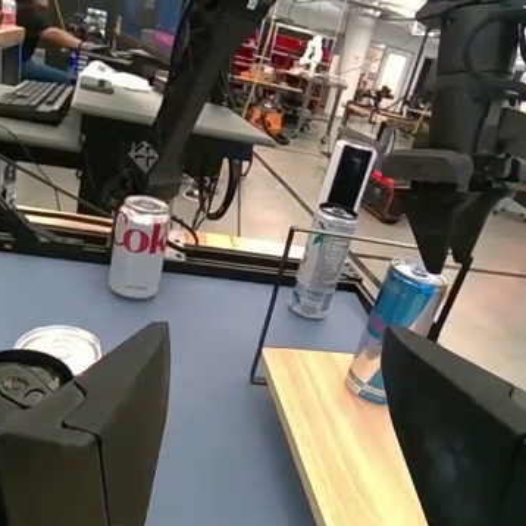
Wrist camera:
end effector lateral offset to the slim blue-and-silver can at pixel [413, 288] - right by 14.4cm
fingertips to the dark cylindrical can at pixel [9, 379] - left by 12.2cm, down by 7.8cm, forward by 10.3cm
the slim blue-and-silver can at pixel [413, 288] offset from the fingertips along pointing direction - 28.8cm
